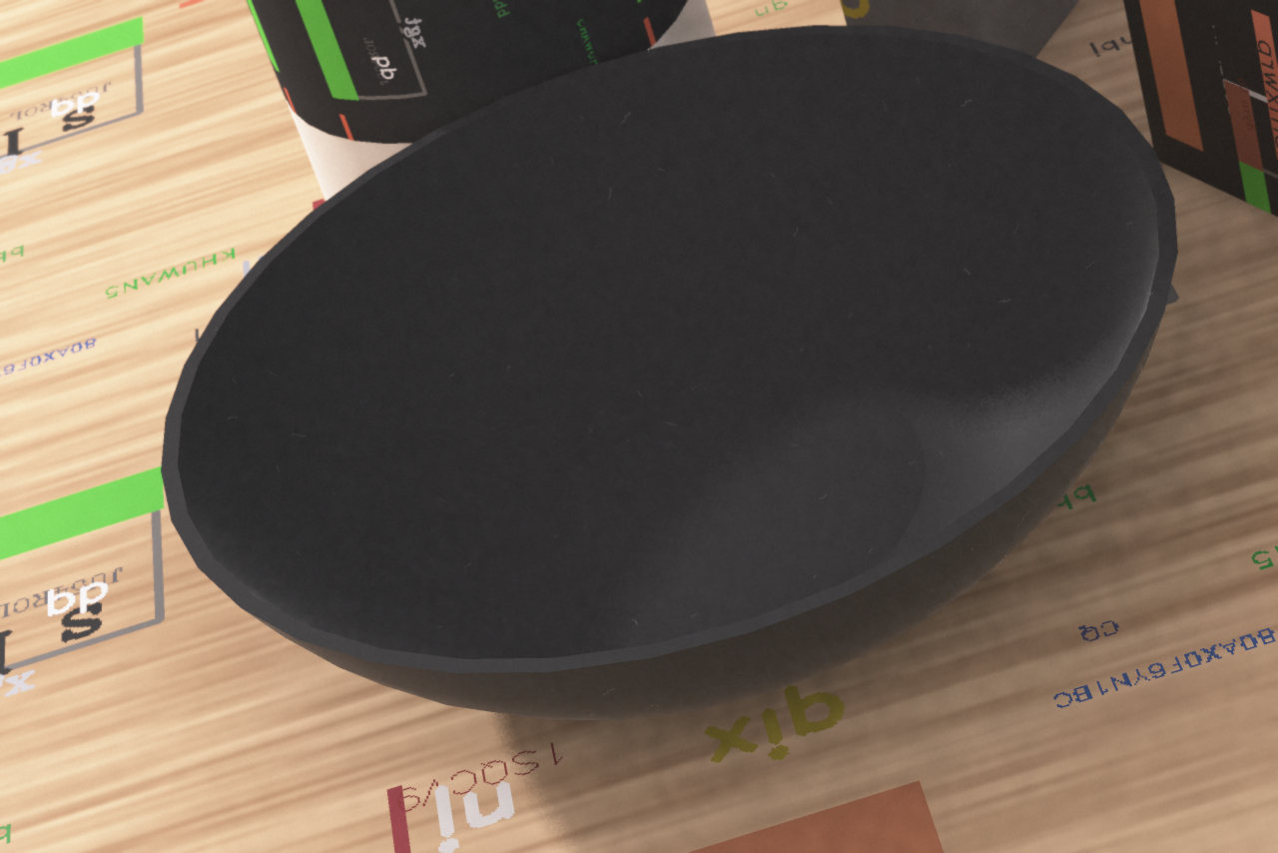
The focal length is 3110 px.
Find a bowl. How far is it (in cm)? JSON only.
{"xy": [676, 370], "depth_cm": 58.3}
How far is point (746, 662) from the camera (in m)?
0.46
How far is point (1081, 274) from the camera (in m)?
0.54
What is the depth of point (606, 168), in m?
0.59
